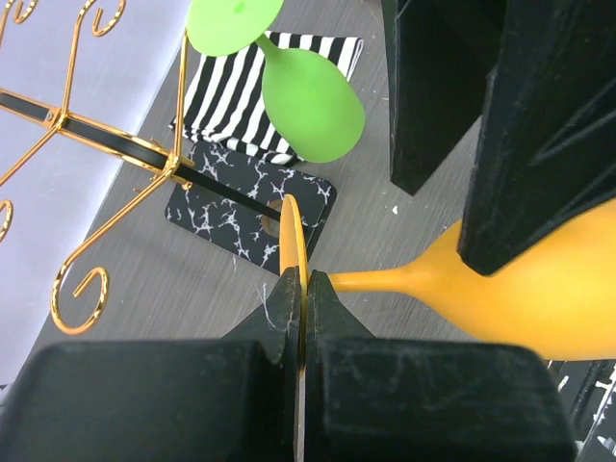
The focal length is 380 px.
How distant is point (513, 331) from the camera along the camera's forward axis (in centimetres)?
15.0

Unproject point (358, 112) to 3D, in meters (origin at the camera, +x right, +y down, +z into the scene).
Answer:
(0.047, -0.113, 0.353)

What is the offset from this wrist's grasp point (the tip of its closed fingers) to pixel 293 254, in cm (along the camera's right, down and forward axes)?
(-0.4, -0.8, 0.3)

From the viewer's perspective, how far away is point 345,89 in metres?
0.325

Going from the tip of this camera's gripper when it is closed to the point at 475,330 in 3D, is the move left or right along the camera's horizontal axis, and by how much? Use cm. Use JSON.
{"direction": "right", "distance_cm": 7.3}

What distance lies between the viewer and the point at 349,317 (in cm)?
9.5

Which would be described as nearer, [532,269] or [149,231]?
[532,269]

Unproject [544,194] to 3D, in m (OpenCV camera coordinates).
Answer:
(0.059, -0.009, 0.093)

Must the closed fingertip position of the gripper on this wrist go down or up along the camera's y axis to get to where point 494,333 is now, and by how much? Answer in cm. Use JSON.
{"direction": "down", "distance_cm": 2.5}

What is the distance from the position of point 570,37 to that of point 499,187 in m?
0.033

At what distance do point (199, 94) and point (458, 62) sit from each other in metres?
0.580

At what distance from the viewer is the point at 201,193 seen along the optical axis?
1.894ft

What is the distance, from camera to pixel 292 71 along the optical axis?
292 mm

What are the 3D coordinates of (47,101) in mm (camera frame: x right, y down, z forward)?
(-412, -208, 590)

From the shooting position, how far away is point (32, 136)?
1.940 ft

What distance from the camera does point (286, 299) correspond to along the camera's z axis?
10.5cm

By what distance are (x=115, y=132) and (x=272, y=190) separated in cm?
26.5

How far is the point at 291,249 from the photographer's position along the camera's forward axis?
15.7 centimetres

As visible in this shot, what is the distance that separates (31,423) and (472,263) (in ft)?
0.341

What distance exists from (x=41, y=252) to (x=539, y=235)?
30.95 inches

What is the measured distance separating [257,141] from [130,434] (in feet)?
1.834

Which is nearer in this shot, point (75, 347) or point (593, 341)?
point (75, 347)

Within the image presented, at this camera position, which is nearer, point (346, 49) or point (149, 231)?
point (346, 49)

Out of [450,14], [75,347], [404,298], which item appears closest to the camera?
[75,347]

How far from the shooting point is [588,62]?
7.2 centimetres

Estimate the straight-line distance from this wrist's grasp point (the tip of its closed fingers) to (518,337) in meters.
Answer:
0.091

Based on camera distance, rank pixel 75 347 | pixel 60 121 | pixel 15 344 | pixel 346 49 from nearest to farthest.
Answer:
pixel 75 347 < pixel 60 121 < pixel 346 49 < pixel 15 344
